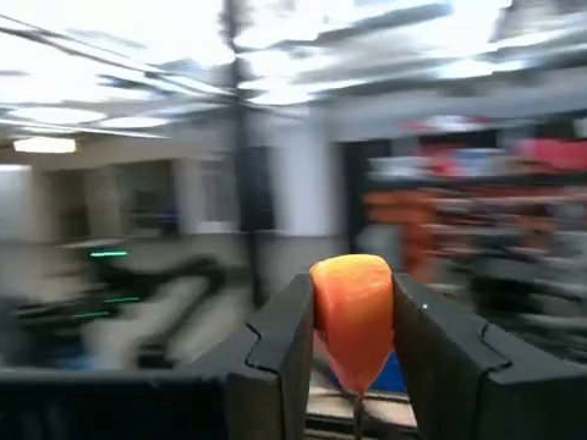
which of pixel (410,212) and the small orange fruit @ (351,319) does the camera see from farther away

It's pixel (410,212).

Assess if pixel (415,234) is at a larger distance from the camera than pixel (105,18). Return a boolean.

false

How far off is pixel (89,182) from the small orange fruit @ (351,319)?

It comes to 15.7 feet.

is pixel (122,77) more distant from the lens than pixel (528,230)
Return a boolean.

true

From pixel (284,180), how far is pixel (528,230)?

Around 9.5 feet.

